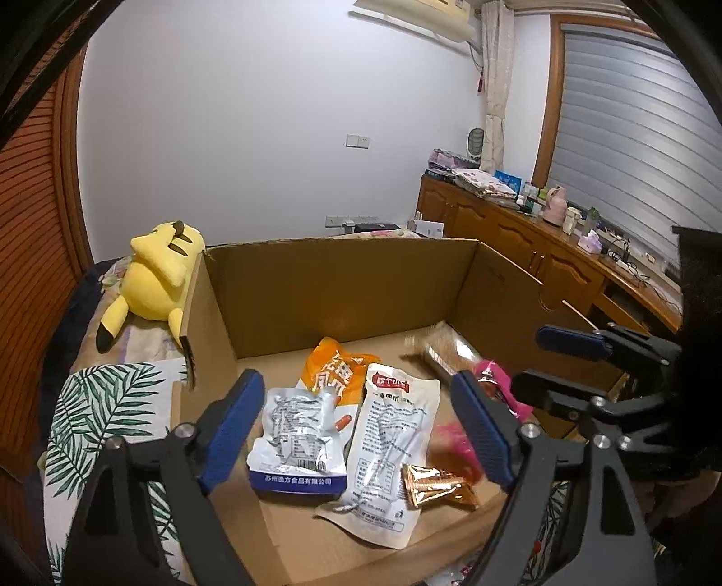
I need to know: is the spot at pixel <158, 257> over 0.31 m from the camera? yes
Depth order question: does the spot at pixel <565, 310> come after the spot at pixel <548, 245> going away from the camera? no
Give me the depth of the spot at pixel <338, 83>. It's roughly 1.392 m from the lens.
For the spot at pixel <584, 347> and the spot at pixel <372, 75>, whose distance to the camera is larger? the spot at pixel <372, 75>
